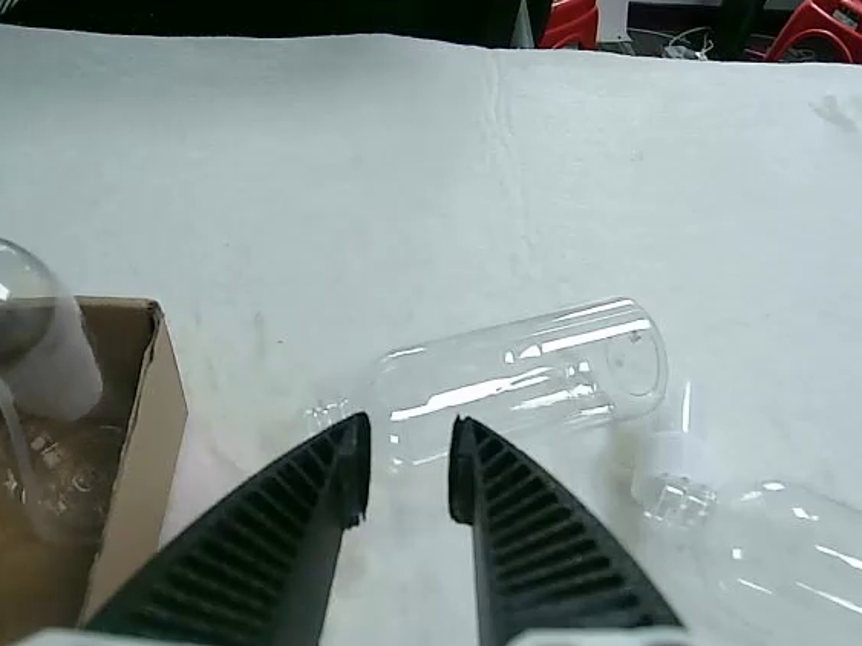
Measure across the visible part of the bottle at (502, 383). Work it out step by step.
True span ≈ 13.4 cm
Endpoints: (309, 427), (663, 348)
Span in the image = sqrt((663 - 309)^2 + (427 - 348)^2) = 363 px
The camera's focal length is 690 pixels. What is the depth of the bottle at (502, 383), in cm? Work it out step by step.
Distance = focal length * true span / span in the image = 690 * 13.4 / 363 = 25.5 cm
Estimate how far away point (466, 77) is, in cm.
37.1
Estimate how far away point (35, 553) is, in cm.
19.8
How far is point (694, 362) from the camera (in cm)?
25.6
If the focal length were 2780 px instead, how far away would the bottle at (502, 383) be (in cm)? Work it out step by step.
Distance = focal length * true span / span in the image = 2780 * 13.4 / 363 = 102.6 cm
